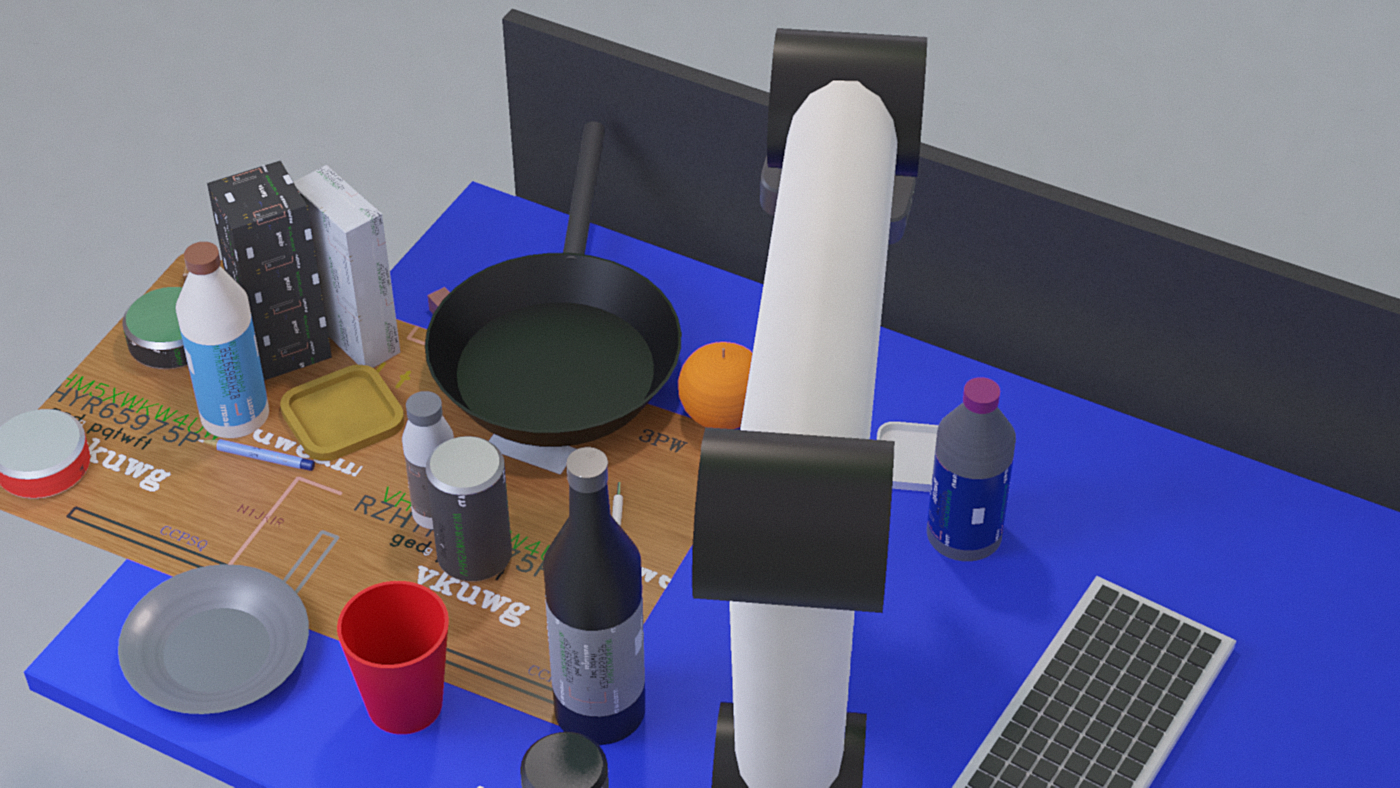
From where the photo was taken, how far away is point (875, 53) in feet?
5.253

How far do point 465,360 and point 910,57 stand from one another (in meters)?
0.727

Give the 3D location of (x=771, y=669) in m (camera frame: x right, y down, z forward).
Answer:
(0.044, 0.168, 1.406)

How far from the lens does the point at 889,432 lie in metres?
2.128

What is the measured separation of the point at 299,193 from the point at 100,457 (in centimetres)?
30.6

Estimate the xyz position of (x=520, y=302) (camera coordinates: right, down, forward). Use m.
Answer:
(-0.174, -0.089, 2.241)

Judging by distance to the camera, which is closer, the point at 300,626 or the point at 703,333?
the point at 300,626

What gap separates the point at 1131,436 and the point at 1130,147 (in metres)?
1.594

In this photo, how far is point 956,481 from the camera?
1.956 meters

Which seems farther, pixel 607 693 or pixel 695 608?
pixel 695 608

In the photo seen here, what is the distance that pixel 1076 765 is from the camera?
185.4 centimetres

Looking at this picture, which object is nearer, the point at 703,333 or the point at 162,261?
the point at 703,333

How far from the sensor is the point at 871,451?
4.185 ft

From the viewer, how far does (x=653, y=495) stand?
207.7 centimetres

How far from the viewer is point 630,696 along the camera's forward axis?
6.096ft

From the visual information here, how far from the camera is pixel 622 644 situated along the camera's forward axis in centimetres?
180.3

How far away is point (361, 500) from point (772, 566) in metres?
0.882

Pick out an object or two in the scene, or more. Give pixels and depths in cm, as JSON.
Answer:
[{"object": "box", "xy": [351, 268], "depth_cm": 209.1}, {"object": "pen", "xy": [261, 454], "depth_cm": 210.1}]
